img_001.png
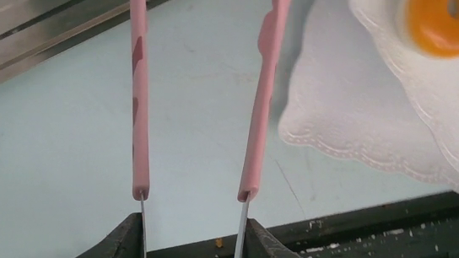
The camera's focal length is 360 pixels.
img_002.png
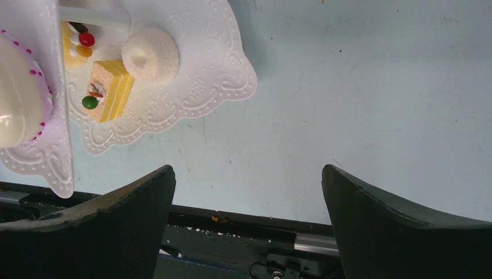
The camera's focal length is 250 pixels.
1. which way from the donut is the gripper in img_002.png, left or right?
right
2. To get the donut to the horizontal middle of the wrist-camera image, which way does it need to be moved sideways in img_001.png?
left
